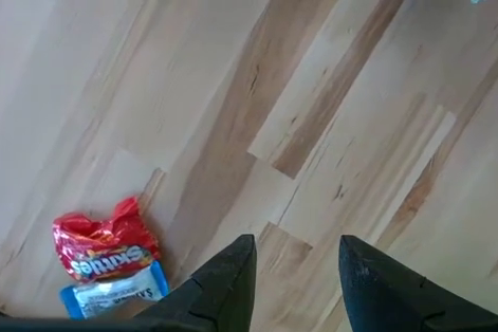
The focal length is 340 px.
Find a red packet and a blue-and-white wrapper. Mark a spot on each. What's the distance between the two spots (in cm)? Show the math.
Red packet: pixel (104, 245), depth ≈ 25.6 cm
Blue-and-white wrapper: pixel (111, 298), depth ≈ 26.7 cm
Offset in the image plane ≈ 4.3 cm
Depth offset = 26.7 − 25.6 = 1.1 cm
Total distance = √(offset in the image plane² + depth offset²) = √(4.3² + 1.1²) = 4.4 cm
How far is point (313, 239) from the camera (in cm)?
28.8
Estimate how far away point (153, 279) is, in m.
0.267
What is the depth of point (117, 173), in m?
0.273
